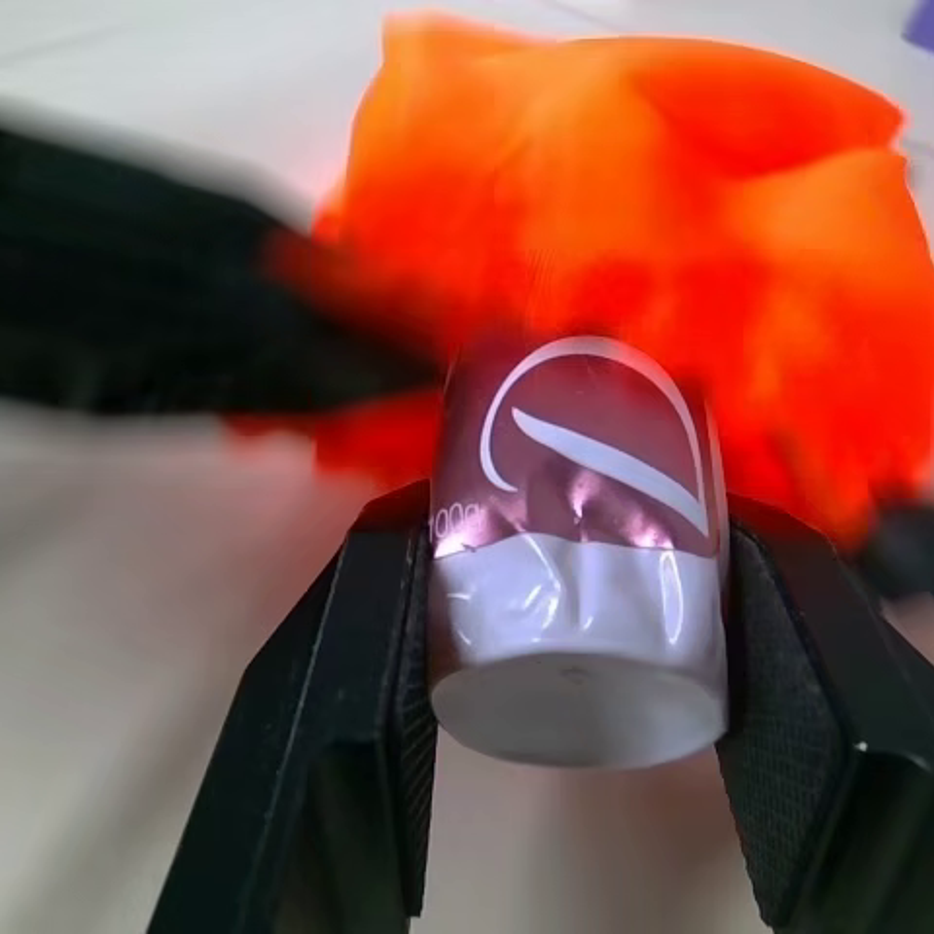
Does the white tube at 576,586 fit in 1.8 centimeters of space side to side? nope
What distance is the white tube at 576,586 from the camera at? 66 millimeters
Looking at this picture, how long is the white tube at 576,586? 44 millimeters
